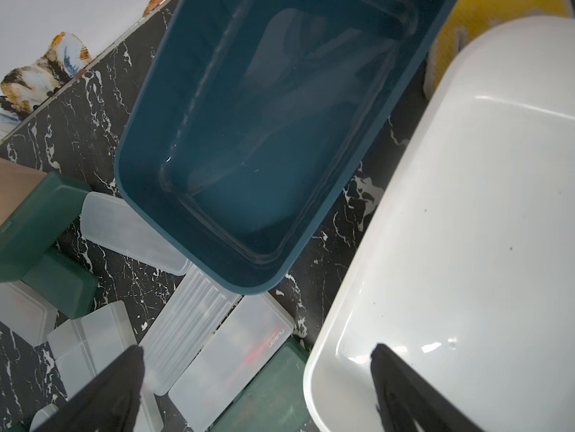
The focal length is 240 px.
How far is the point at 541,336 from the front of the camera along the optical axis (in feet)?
0.81

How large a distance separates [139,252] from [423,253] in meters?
0.36

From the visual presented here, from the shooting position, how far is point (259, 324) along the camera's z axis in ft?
0.95

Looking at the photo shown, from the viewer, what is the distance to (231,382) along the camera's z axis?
0.31 metres

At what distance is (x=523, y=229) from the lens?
244 mm

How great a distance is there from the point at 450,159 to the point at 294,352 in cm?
25.2

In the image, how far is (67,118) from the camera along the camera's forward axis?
0.38 meters

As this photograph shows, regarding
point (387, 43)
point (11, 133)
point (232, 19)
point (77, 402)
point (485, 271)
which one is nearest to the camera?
point (77, 402)

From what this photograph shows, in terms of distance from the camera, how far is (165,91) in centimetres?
28.2

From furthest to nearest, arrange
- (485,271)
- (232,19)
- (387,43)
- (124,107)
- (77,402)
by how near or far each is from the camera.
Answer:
(124,107) > (232,19) > (387,43) > (485,271) > (77,402)

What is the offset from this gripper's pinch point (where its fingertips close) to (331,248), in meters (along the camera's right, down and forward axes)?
(0.061, -0.016, 0.200)

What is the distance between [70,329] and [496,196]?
58.1 cm

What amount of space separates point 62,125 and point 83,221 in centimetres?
17.6

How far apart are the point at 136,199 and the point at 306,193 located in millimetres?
203

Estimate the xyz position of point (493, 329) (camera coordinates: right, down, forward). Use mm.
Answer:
(193, 100, 254)

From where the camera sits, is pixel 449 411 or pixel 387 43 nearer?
pixel 449 411

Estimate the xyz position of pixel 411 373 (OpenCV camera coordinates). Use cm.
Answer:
(3.7, 4.5, 7.8)

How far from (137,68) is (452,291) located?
0.50 meters

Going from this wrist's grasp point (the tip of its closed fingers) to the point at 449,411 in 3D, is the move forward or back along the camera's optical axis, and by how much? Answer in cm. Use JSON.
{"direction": "back", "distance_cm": 2.8}

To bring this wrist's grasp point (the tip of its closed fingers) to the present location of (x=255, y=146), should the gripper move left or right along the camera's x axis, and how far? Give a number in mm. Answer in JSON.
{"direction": "left", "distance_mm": 31}

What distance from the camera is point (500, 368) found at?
0.26 metres

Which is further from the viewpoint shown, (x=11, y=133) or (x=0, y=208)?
(x=11, y=133)

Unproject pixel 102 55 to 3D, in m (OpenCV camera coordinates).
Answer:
(-0.311, -0.250, 0.372)

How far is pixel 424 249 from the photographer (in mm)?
263

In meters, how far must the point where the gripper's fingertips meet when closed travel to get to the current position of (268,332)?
0.21

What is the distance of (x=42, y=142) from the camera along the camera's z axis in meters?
0.39
